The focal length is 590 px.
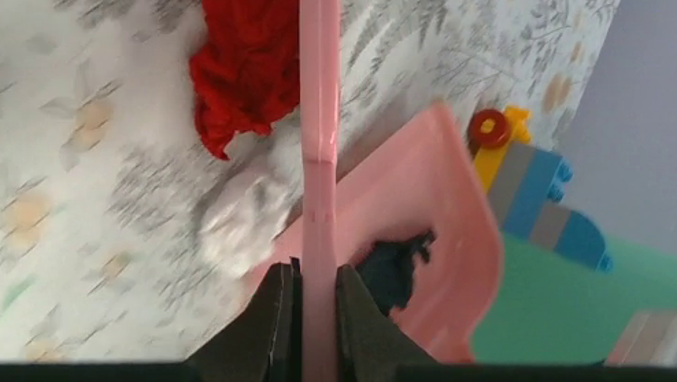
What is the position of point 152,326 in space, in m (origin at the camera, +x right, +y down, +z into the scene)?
(-0.076, 0.055, 0.238)

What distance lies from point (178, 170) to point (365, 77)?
0.119 m

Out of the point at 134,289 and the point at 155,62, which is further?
the point at 134,289

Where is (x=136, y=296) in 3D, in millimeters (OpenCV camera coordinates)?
(-78, 41, 225)

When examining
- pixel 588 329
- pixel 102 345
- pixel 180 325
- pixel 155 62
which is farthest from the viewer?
pixel 588 329

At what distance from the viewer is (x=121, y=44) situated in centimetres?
18.2

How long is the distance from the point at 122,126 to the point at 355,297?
118 mm

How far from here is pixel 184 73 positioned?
0.206 metres

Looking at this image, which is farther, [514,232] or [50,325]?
[514,232]

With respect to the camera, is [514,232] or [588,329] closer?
[514,232]

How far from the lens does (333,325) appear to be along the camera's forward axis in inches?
4.18

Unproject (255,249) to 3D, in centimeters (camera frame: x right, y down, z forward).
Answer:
(-3.9, 2.8, 27.6)

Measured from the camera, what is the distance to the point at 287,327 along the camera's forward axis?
9.7 cm

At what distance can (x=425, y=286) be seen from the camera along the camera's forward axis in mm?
367

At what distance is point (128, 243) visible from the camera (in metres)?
0.212

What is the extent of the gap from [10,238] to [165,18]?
85 mm

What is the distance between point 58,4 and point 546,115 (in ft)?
1.612

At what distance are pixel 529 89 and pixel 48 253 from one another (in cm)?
42.1

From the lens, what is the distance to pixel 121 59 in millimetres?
184

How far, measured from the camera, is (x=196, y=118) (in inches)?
8.59

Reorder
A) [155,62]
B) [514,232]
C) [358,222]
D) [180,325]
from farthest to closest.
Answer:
[514,232], [358,222], [180,325], [155,62]

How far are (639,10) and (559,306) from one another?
1.328 ft

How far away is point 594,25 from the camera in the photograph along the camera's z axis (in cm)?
59.2
